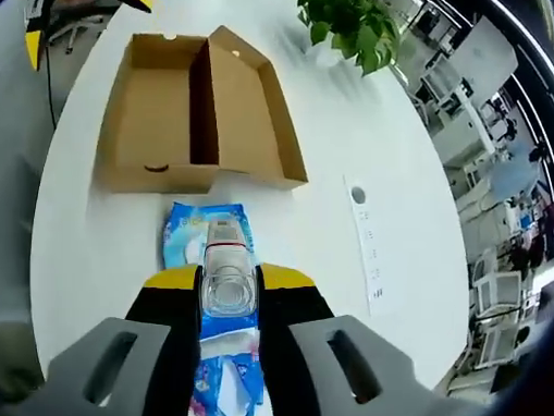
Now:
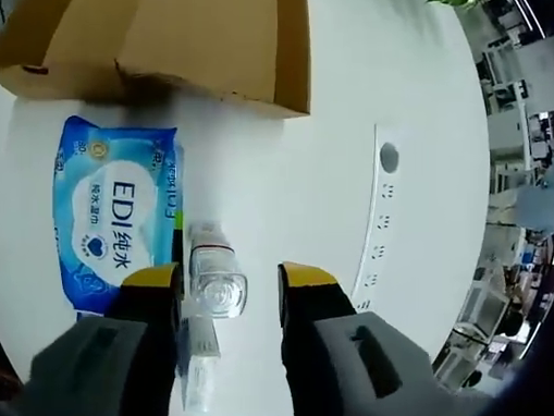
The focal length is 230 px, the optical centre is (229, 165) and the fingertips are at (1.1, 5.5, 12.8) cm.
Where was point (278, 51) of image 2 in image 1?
[277, 144]
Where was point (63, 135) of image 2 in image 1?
[171, 214]
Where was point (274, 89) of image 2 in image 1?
[282, 169]
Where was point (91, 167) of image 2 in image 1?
[194, 234]
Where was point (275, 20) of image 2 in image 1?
[270, 123]
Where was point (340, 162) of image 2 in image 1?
[329, 206]
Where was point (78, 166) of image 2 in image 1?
[184, 234]
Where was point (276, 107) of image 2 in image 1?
[288, 180]
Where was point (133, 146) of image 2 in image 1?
[220, 216]
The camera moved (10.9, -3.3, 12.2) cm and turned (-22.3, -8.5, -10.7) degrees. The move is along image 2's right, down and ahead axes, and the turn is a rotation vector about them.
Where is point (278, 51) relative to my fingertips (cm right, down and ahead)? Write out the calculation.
In image 1: (277, 144)
Lens distortion: large, but it has little effect on this depth
With the camera's turn undone = (277, 144) rotated by (22.3, 8.5, 10.7) degrees = (335, 57)
Shift in x = 335 − 278 = 57 px
Pixels from centre = 335 − 229 = 106 px
Depth = (focal length × move right − pixels from centre × move ahead) ÷ shift = (230 × 10.9 − 106 × 12.2) ÷ 57 = (2507 − 1293.2) ÷ 57 = 1213.8 ÷ 57 = 21.3 cm
Right of the camera ≈ 5.0 cm
Down from the camera ≈ -11.6 cm
Offset = (right, down, depth) − fingertips = (5.0, -11.6, 21.3) − (1.1, 5.5, 12.8) = (3.9, -17.1, 8.5) cm
If I closed now, would that point be between the fingertips? no
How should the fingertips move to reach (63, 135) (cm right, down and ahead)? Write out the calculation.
In image 1: (171, 214)
Lens distortion: too large to triangulate
Depth ≈ 15.8 cm
Right of the camera ≈ -14.2 cm
Down from the camera ≈ -2.5 cm
Offset = (right, down, depth) − fingertips = (-14.2, -2.5, 15.8) − (1.1, 5.5, 12.8) = (-15.3, -8.0, 3.0) cm
If I closed now, would that point be between the fingertips? no
